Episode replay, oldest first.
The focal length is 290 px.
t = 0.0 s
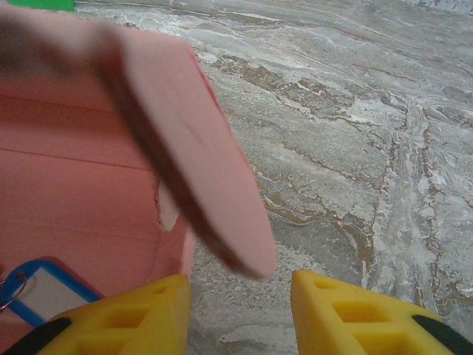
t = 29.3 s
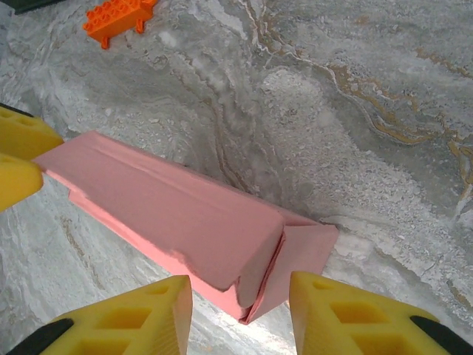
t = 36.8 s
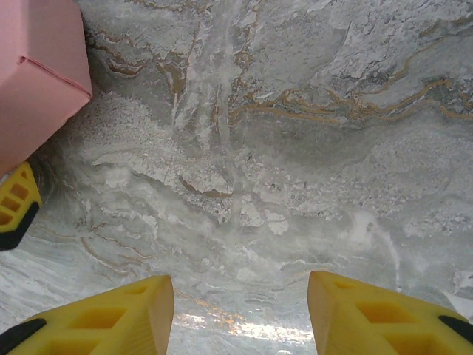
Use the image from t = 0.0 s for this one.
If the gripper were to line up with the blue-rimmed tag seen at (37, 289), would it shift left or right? left
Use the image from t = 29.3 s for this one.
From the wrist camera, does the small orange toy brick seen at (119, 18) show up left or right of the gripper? left
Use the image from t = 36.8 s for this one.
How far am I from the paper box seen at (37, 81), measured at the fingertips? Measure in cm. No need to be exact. 16 cm
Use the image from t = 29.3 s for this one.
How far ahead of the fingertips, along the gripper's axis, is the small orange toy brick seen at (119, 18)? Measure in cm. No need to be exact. 31 cm
